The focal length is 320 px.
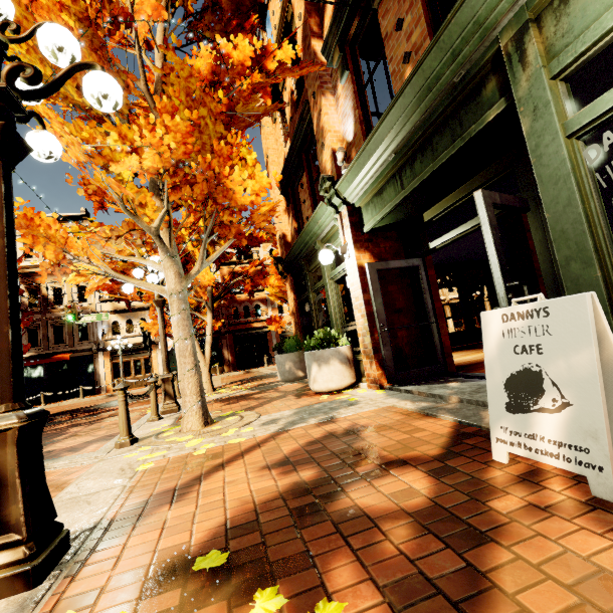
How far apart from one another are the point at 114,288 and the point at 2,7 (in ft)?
31.6

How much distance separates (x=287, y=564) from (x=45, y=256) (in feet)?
17.5

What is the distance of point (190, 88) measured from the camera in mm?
4542

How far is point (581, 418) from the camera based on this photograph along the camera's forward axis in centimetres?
168

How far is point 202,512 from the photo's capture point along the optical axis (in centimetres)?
222

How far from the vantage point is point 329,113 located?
6.26m

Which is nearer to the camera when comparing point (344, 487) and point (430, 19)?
point (344, 487)

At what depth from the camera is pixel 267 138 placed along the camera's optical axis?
11308 mm

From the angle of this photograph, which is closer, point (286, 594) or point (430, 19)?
point (286, 594)

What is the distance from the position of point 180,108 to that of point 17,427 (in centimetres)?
446

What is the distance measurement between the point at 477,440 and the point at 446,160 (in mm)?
3099

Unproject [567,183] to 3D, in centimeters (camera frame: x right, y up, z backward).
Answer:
(206, 97, -252)

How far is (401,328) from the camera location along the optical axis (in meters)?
5.56

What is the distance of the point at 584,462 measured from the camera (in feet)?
5.43

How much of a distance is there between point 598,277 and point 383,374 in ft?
12.3

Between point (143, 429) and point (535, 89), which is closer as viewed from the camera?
point (535, 89)

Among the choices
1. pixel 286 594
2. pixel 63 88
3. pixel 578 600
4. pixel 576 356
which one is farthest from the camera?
pixel 63 88

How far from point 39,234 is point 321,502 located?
5287mm

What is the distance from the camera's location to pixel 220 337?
88.0 feet

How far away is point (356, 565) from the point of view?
1.43m

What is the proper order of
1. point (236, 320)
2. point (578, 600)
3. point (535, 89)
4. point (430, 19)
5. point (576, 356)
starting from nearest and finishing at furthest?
point (578, 600) < point (576, 356) < point (535, 89) < point (430, 19) < point (236, 320)

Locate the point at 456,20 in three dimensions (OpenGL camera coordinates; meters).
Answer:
(1.43, 2.72, -3.05)

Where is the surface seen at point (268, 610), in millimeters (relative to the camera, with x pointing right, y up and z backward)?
(-143, -1148, -1217)
